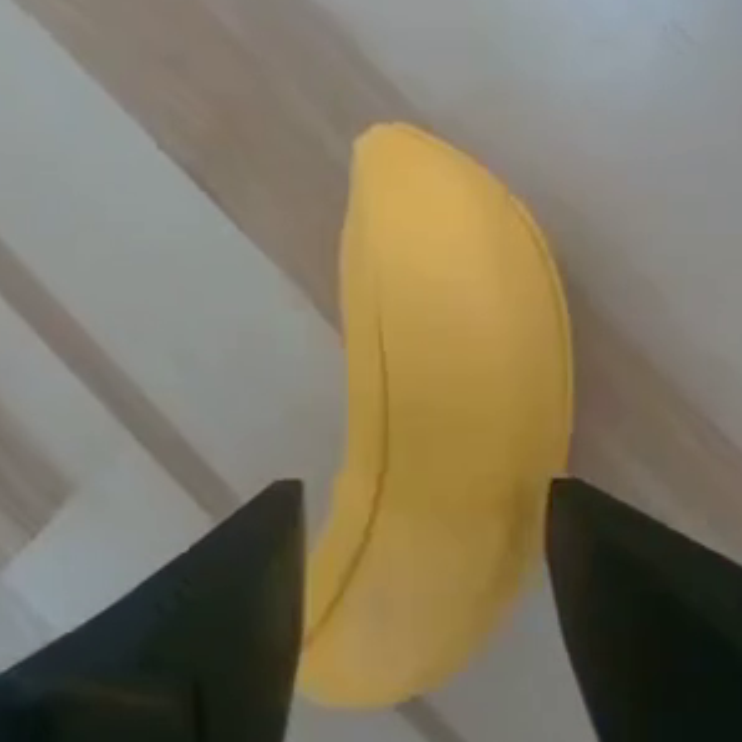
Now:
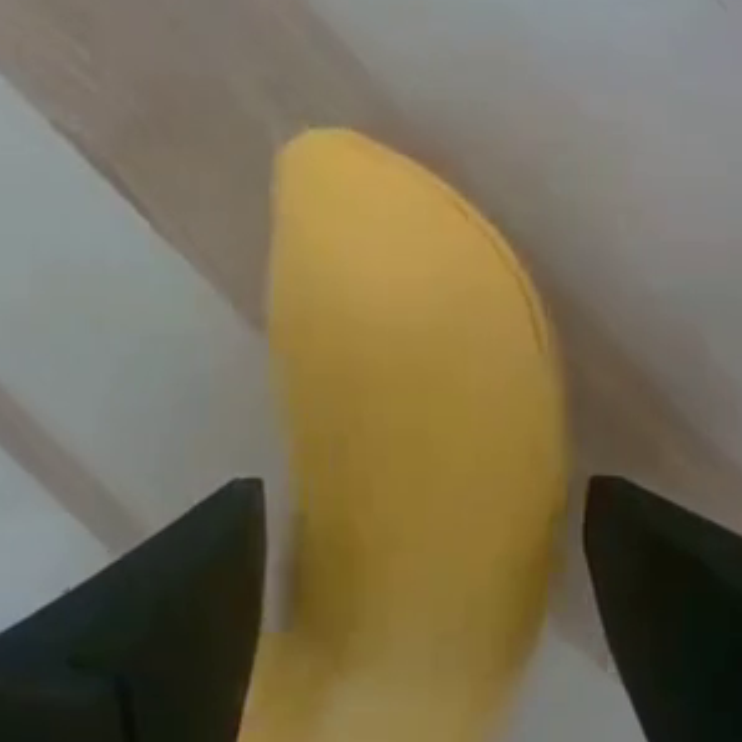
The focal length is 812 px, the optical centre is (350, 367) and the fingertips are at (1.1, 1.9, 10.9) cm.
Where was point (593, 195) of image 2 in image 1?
[596, 201]
